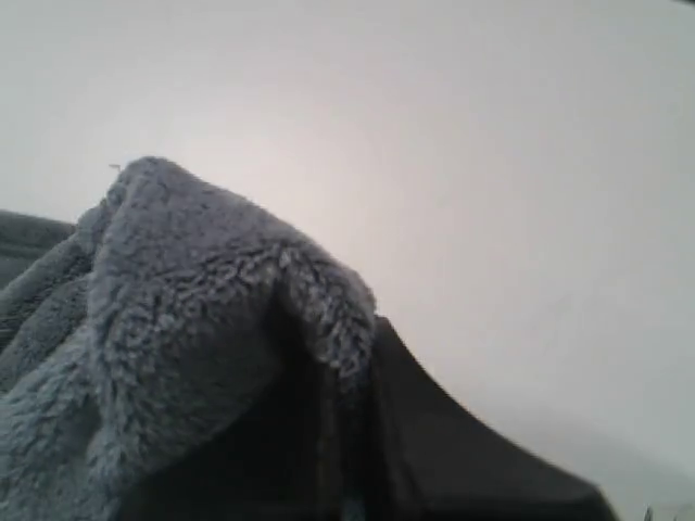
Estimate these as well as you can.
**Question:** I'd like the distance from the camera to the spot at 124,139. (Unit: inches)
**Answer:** 11.9in

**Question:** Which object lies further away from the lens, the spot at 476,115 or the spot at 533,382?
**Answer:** The spot at 476,115

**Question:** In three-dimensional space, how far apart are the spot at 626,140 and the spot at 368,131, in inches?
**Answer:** 5.7in

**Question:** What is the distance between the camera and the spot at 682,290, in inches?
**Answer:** 10.4in

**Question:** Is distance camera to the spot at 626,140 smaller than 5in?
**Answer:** No

